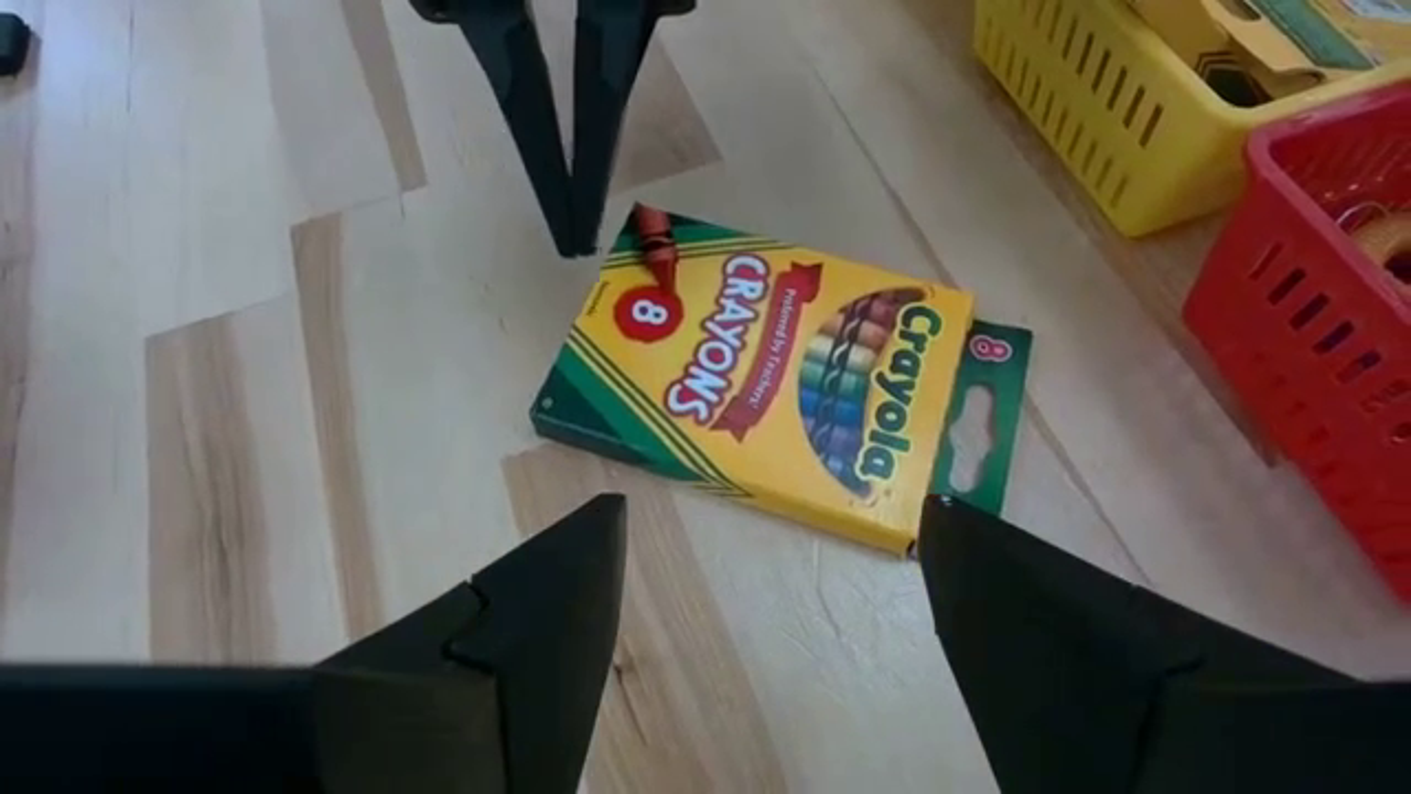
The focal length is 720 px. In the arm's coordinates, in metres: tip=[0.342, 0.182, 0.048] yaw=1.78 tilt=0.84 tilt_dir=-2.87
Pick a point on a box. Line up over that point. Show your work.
Box: at (785, 378)
Spot straight below the gripper: (768, 602)
Offset right in the image ~ 0.006 m
Offset up in the image ~ 0.054 m
Image right, in the arm's axes = (cos(yaw), sin(yaw)) = (cos(1.78), sin(1.78)) = (-0.208, 0.978)
Image up, in the arm's axes = (-sin(yaw), cos(yaw)) = (-0.978, -0.208)
Move = offset right * image right + offset up * image up = 0.006 * (-0.208, 0.978) + 0.054 * (-0.978, -0.208) = (-0.054, -0.005) m
New position = tip + move = (0.342, 0.182) + (-0.054, -0.005) = (0.288, 0.177) m
Distance to move = sqrt((-0.054)**2 + (-0.005)**2) = 0.054 m
Lined up before moving (within 0.02 m)? 0.054 >= 0.02, so no
